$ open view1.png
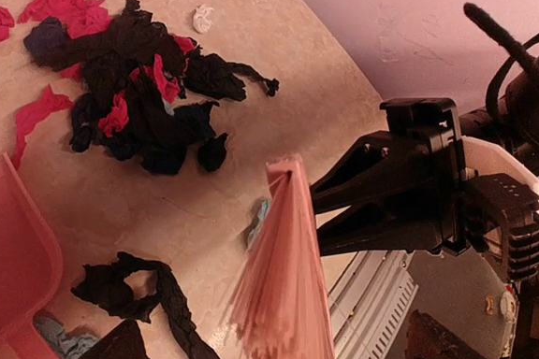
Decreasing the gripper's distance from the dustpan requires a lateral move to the left.
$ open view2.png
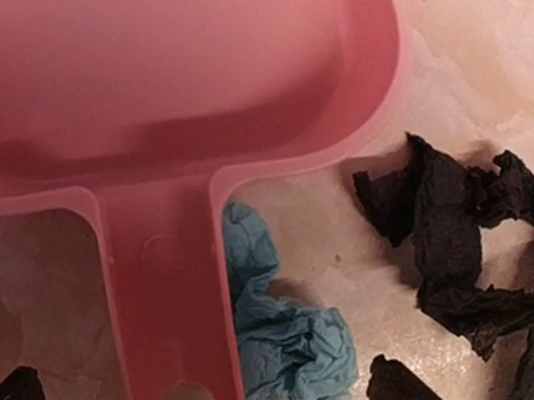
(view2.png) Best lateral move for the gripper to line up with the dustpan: left.
